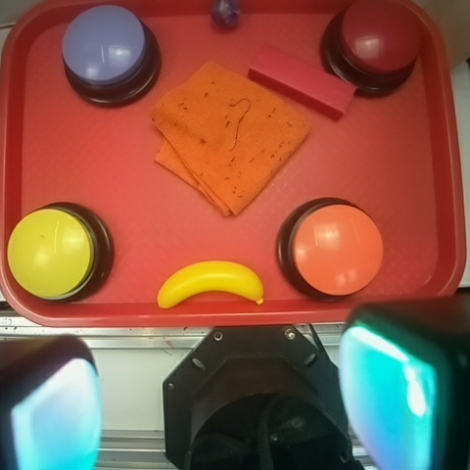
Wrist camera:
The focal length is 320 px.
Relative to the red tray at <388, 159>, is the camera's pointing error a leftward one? yes
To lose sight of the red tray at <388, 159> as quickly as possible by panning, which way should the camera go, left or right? left
